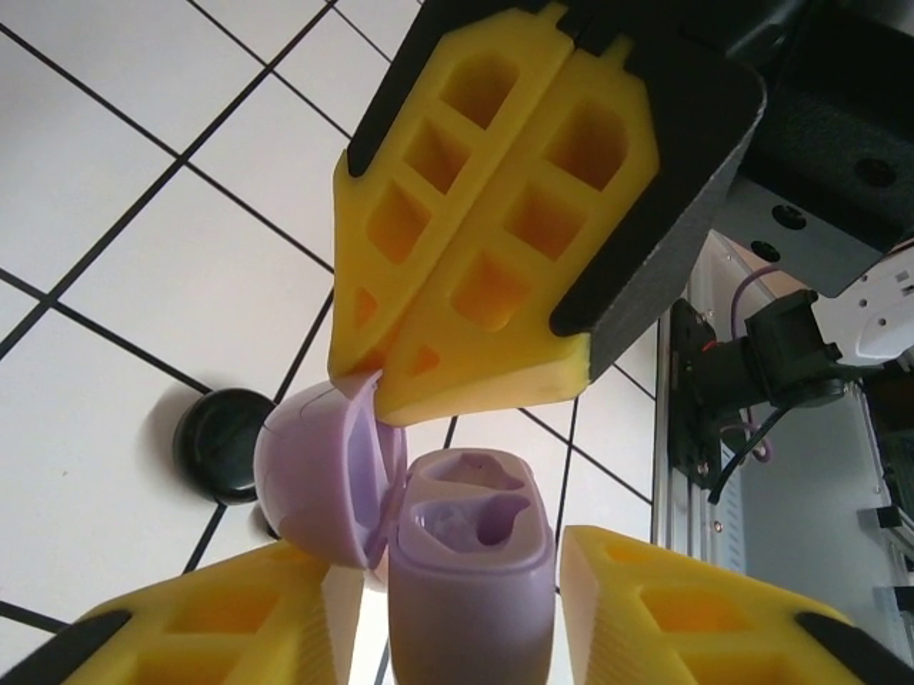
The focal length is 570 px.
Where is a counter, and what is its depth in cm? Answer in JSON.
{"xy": [129, 271], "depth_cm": 24.8}
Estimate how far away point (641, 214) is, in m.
0.072
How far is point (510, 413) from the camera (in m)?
0.373
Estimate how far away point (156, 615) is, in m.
0.063
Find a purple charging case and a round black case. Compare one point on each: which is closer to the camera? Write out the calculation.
Purple charging case: at (471, 571), depth ~ 6.1 cm
Round black case: at (222, 443), depth ~ 22.9 cm
Compare the depths: 6.1 < 22.9
Closer: purple charging case
